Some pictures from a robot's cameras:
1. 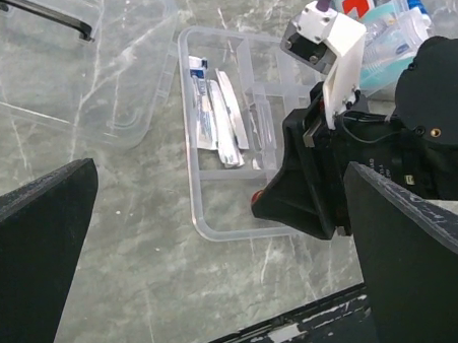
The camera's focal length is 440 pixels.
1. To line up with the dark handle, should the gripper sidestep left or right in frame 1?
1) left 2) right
1
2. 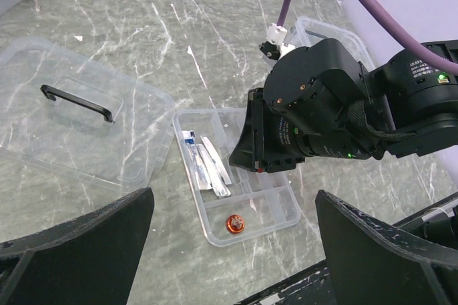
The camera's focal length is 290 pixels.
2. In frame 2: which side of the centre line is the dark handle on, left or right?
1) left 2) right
1
